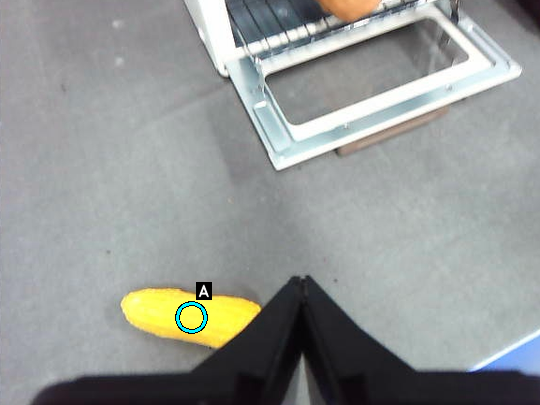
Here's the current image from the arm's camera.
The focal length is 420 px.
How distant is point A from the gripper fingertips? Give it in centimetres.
26.8
